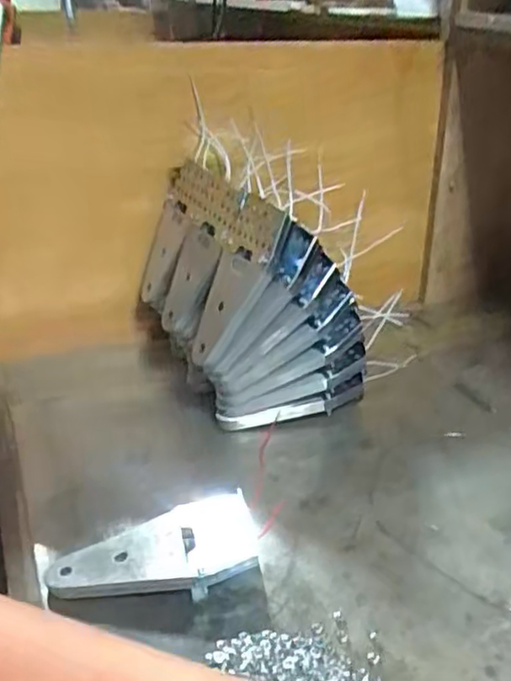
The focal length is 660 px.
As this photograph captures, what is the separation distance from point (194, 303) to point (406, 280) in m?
0.323

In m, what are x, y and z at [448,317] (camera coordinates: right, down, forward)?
(0.235, -0.022, 0.819)

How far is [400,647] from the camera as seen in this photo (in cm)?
36.8

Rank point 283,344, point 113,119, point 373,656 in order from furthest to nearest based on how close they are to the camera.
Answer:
point 113,119 > point 283,344 > point 373,656

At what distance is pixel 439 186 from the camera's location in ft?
2.637

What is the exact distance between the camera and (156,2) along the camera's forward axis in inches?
69.64

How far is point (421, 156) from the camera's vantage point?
79.4 centimetres

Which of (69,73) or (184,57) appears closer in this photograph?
(69,73)

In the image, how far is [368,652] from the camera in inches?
14.38

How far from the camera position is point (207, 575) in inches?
16.19

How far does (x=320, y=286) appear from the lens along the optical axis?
54.4 centimetres

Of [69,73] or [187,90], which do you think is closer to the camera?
[69,73]

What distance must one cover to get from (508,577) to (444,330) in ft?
1.327

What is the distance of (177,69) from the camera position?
0.643 meters

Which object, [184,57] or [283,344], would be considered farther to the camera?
[184,57]

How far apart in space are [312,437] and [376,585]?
18.2cm

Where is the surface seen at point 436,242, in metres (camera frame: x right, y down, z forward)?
(0.216, -0.109, 0.822)

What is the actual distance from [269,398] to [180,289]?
126mm

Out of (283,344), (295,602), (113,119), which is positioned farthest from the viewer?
(113,119)

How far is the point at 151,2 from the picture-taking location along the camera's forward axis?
5.928ft

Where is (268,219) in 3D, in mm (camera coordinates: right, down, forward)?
(11, -86, 524)

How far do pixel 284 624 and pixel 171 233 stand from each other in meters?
0.404

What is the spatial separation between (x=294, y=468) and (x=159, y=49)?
0.370 meters
